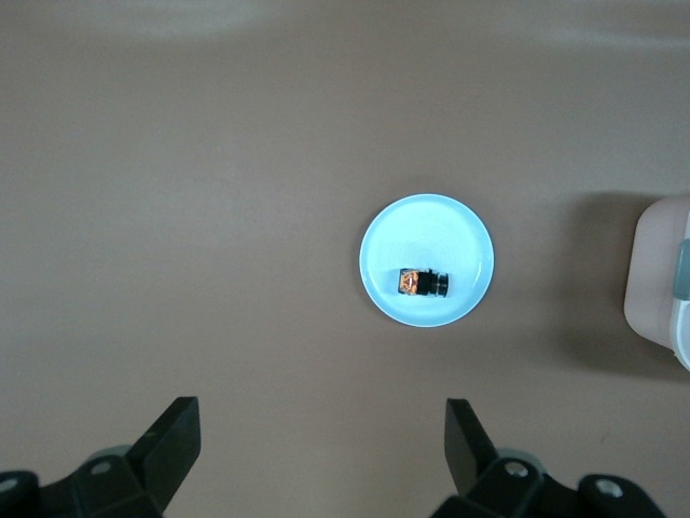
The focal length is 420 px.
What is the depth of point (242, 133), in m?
0.60
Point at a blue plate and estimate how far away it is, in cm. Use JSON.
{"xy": [425, 221], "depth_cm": 59.0}
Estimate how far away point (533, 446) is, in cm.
60.7
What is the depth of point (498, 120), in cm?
58.4
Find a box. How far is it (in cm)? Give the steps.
Position in the image: (657, 275)
Edges: (657, 202), (657, 343)
Size in pixels = 343 − 202 = 141 px
Actual size ≈ 18.2 cm
Distance = focal length × actual size / size in pixels = 420 × 18.2 / 141 = 54.2 cm
